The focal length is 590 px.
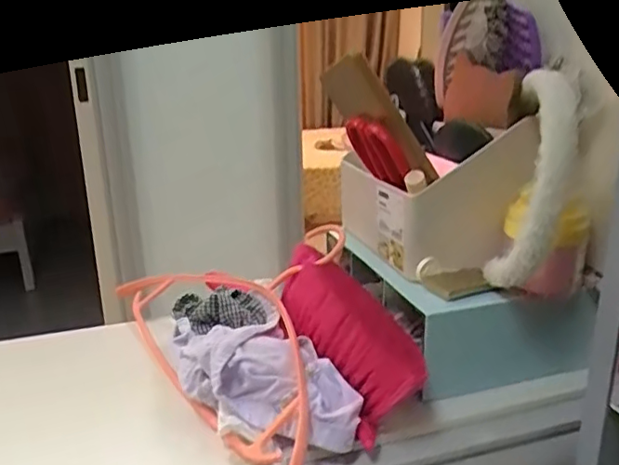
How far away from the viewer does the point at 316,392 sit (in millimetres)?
421

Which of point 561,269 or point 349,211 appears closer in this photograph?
point 561,269

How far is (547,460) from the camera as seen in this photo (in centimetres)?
45.5

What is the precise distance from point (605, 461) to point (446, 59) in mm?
344

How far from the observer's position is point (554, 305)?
0.474 metres

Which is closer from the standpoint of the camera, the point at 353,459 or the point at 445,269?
the point at 353,459

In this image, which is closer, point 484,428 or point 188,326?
point 484,428

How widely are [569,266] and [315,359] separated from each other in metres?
0.214

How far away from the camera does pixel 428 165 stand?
0.489 m

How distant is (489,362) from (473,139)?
183 millimetres

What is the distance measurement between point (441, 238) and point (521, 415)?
5.97 inches

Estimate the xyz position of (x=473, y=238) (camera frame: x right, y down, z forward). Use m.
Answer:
(0.136, 0.005, 0.485)

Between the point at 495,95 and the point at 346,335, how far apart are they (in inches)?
8.97

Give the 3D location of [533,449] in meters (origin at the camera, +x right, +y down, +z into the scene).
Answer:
(0.173, 0.167, 0.451)

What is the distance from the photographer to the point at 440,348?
1.503ft

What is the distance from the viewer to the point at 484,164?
1.528 feet

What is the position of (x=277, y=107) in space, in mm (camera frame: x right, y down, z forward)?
(-93, -363, 1704)

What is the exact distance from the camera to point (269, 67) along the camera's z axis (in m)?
1.776

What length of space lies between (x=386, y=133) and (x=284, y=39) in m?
1.132

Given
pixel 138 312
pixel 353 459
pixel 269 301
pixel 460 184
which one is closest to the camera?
pixel 353 459

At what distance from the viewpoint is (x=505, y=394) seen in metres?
0.471

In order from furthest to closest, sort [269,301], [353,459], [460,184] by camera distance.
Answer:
[269,301]
[460,184]
[353,459]

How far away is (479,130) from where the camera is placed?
18.97 inches
